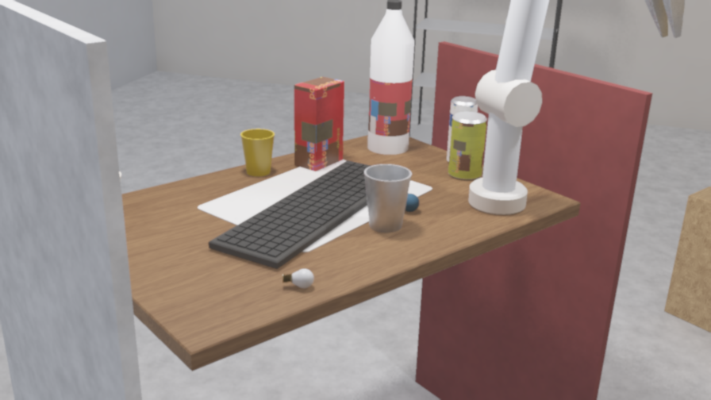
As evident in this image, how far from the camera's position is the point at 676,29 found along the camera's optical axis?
1.420 meters

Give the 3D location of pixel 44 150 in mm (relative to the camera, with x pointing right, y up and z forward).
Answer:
(-369, 59, 927)

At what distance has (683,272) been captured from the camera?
98.64 inches

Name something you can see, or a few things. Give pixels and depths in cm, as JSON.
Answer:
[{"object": "bulb", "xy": [299, 278], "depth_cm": 110.4}, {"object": "cup", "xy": [386, 196], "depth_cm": 126.0}, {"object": "keyboard", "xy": [297, 218], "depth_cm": 129.2}, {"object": "bottle", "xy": [390, 83], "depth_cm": 158.6}]

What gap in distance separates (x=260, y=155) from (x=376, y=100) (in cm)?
28.3

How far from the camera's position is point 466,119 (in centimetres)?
147.9

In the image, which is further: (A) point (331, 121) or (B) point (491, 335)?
(B) point (491, 335)

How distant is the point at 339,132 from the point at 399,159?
0.145 metres

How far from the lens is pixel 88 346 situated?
38.45 inches

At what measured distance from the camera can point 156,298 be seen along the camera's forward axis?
1081mm

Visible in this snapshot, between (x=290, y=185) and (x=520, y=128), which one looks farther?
(x=290, y=185)

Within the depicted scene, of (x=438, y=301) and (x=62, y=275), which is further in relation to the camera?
(x=438, y=301)

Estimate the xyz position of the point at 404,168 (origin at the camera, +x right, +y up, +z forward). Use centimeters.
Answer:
(8.2, 5.2, 130.3)

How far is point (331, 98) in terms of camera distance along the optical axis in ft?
4.974

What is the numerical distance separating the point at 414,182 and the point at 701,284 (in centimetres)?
141.1

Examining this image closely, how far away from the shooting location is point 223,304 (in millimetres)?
1073

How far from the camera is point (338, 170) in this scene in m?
1.504

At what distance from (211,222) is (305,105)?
32.2 centimetres
